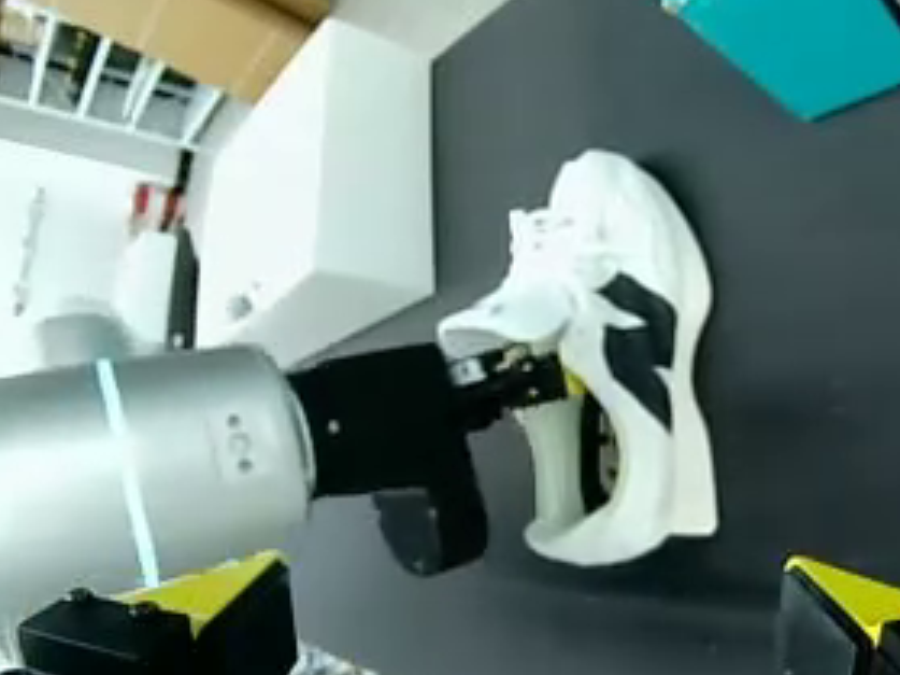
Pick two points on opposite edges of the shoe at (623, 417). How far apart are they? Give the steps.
Actual span ≈ 23.4 cm
Opposite edges: (534, 211), (674, 533)
Span in the image = √((674 - 534)² + (533 - 211)²) = 351 px
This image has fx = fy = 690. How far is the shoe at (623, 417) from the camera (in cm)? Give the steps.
Depth = focal length × actual span / span in the image = 690 × 23.4 / 351 = 46.0 cm
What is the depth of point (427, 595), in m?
0.635
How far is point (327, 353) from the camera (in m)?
0.841
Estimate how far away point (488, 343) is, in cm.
38.9
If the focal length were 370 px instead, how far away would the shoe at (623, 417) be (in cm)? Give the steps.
Depth = focal length × actual span / span in the image = 370 × 23.4 / 351 = 24.7 cm
